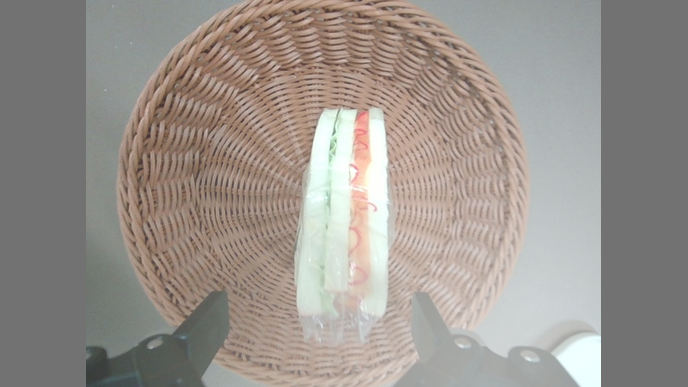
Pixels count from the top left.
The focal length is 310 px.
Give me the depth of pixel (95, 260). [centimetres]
27.5 cm

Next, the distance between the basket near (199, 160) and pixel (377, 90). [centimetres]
15.6 cm

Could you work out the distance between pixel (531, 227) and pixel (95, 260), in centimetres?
39.6 cm

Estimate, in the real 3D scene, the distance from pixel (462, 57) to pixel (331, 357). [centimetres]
24.7 cm

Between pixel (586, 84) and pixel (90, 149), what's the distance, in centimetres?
43.1 cm

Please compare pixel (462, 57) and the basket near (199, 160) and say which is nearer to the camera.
pixel (462, 57)

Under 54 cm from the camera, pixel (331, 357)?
yep

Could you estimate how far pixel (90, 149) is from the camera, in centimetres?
26.2 cm

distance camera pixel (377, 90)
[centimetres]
25.1 cm

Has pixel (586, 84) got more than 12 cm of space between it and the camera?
yep

